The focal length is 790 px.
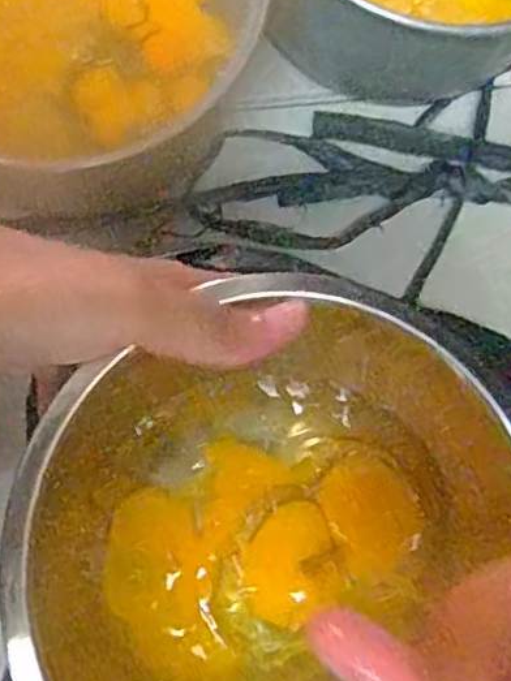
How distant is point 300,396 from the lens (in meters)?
0.309

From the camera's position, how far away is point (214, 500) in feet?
1.018

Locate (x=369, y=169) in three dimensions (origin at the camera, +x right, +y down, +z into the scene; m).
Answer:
(0.077, -0.117, 0.547)

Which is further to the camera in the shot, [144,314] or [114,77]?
[114,77]

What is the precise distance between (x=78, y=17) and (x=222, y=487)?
353mm

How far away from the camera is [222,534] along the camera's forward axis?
310 mm

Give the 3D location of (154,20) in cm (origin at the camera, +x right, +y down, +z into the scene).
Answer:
(-6.8, -21.5, 51.5)

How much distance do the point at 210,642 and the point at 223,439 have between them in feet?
0.244

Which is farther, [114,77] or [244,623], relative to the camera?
[114,77]

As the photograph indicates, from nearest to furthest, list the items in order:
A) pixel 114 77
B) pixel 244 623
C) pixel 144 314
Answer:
pixel 144 314, pixel 244 623, pixel 114 77

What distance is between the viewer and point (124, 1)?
51.1cm

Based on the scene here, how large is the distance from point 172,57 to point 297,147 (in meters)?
0.105

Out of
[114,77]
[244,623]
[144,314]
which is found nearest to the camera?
[144,314]

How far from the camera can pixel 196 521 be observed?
30.9 cm

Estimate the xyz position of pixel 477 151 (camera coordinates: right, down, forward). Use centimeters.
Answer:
(15.2, -13.1, 55.8)

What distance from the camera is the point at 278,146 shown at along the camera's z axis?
0.546 metres

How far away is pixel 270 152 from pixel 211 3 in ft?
0.354

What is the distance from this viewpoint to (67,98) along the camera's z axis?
20.06 inches

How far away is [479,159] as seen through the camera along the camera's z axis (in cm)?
55.8

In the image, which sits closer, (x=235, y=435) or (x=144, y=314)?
(x=144, y=314)

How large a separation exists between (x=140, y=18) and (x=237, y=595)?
0.379m

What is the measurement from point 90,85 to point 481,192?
276 mm

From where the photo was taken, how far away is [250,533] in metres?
0.311
